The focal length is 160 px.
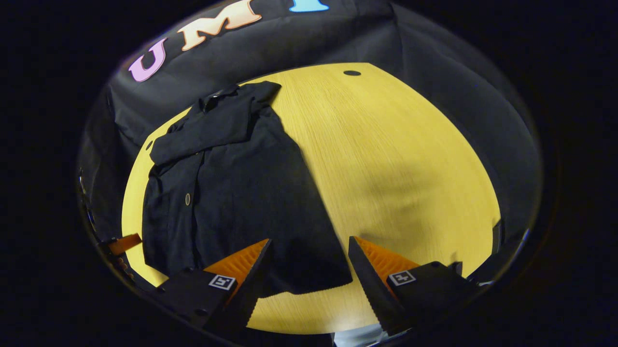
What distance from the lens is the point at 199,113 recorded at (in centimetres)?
38.6

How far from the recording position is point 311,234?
0.584ft

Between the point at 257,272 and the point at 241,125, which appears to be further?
the point at 241,125

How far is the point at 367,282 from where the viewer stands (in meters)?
0.088

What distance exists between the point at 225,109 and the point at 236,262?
0.414m

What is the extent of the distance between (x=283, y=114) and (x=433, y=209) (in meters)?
0.338

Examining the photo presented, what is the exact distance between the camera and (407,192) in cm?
18.5

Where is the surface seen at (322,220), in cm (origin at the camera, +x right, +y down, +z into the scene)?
(2.1, 4.2, 18.5)

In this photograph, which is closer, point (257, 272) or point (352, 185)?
point (257, 272)

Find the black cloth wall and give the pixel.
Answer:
(434, 86)

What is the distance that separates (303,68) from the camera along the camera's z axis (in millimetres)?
442

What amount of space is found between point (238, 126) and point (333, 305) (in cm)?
37.6

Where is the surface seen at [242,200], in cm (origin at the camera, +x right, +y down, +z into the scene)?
(-8.8, 1.9, 21.0)

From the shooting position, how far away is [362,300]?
13.2 centimetres

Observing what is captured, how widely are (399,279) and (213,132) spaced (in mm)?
407

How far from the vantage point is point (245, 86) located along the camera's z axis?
1.270 ft

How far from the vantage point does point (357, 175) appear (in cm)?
21.0
